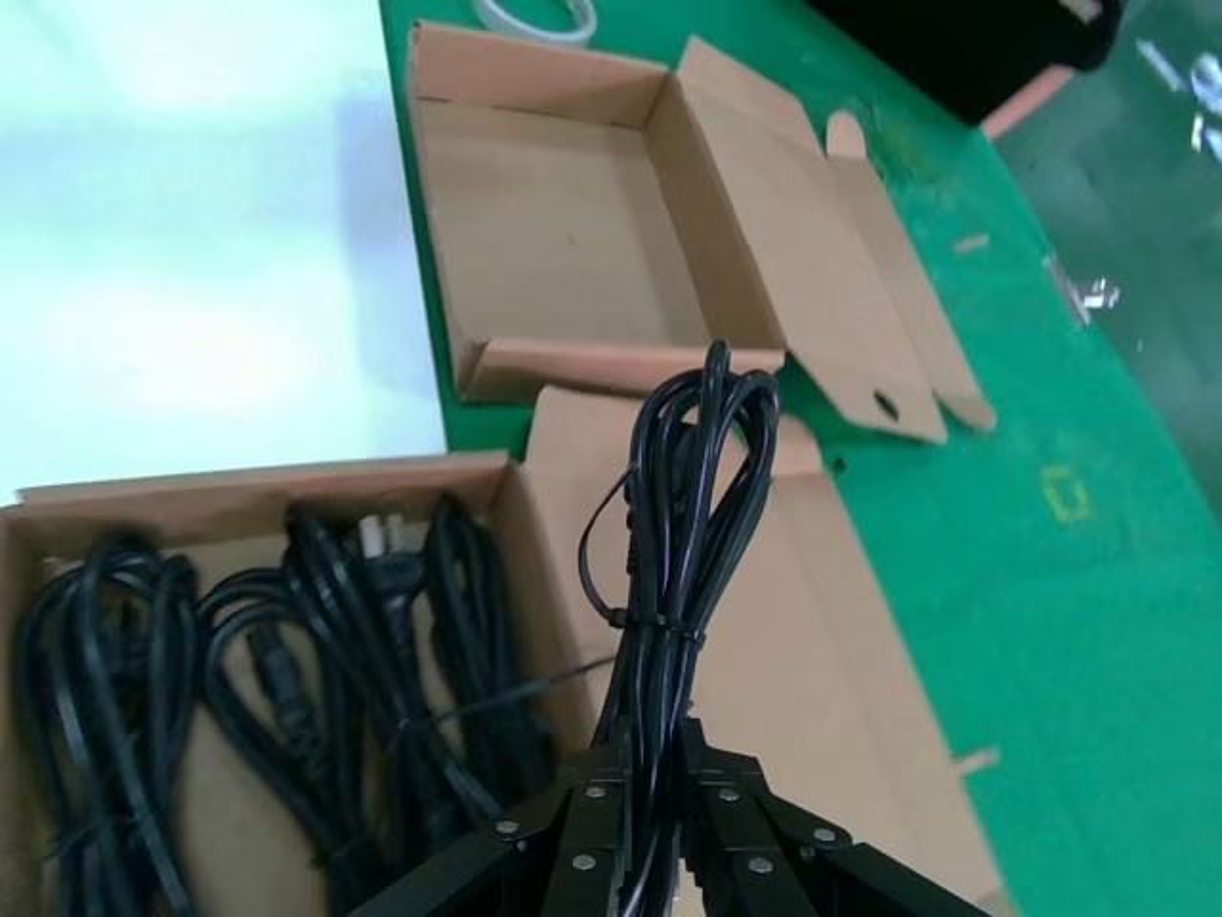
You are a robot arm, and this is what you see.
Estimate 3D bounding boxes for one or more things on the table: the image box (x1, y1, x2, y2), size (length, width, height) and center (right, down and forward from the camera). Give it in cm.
1. open cardboard box: [407, 23, 945, 441]; [33.7, 30.5, 5.6]; [5.0, -15.2, 48.5] cm

